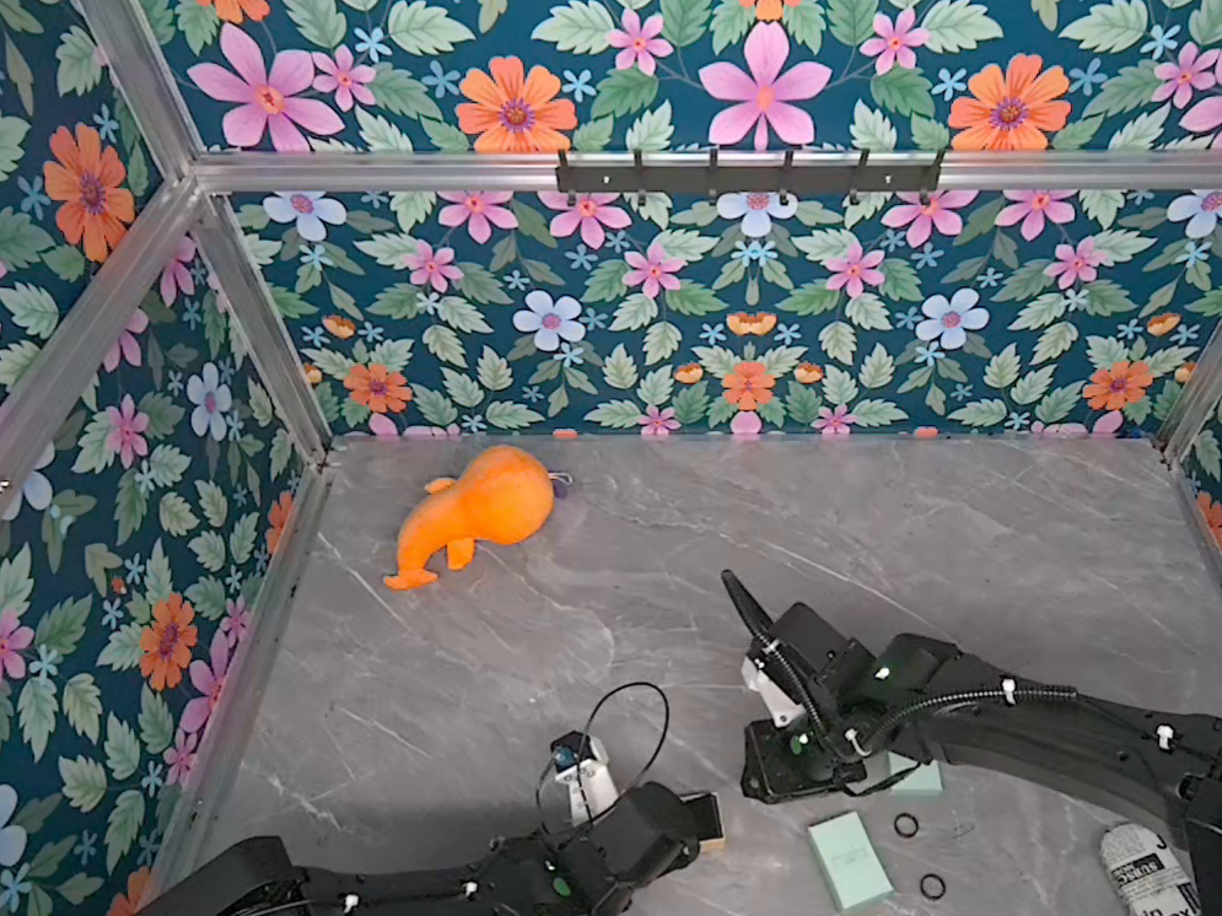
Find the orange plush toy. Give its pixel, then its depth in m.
(505, 495), 1.083 m
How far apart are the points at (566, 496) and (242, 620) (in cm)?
42.1
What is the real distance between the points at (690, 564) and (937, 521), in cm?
32.2
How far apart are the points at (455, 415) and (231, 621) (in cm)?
38.3
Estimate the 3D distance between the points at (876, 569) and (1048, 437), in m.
0.36
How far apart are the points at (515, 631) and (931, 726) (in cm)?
58.7
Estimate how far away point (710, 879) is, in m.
0.87
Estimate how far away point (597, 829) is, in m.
0.69
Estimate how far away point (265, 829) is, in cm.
90.5
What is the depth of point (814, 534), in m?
1.13
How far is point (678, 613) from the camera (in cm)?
106.0
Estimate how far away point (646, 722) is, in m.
0.97
